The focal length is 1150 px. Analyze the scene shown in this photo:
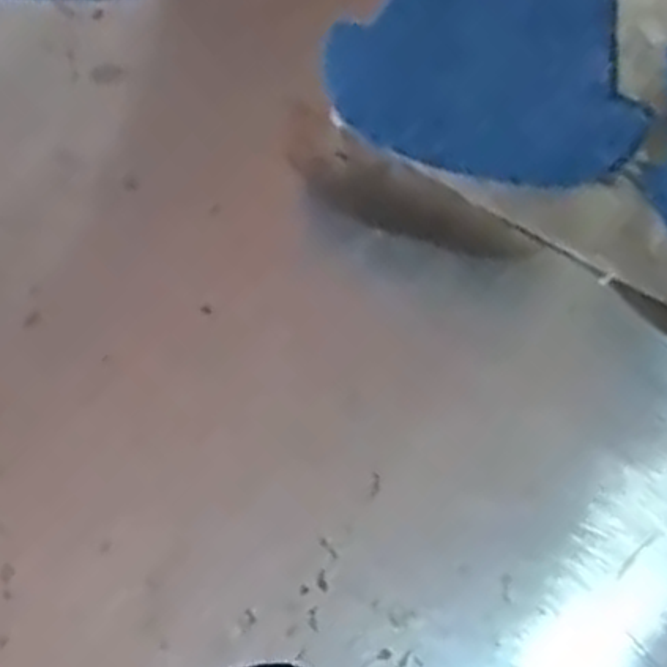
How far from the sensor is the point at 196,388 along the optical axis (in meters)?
0.43

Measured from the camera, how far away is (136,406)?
16.45 inches

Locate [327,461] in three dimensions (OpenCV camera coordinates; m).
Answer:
(-0.002, 0.047, 0.416)

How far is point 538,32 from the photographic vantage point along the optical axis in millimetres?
515

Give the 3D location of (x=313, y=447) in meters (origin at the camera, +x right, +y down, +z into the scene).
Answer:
(-0.008, 0.042, 0.418)

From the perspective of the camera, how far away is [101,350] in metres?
0.43

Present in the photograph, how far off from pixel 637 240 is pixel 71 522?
0.25m

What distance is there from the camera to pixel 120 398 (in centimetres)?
41.9

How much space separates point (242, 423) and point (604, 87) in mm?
213

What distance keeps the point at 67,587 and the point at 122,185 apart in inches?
7.24

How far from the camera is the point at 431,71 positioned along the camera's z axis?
1.606 feet

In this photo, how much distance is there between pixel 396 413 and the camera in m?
0.44

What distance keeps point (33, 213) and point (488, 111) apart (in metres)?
0.19

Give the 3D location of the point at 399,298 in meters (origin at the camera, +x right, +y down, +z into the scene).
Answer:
(0.026, -0.013, 0.476)

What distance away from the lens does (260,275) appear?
18.39 inches

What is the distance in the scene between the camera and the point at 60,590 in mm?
361
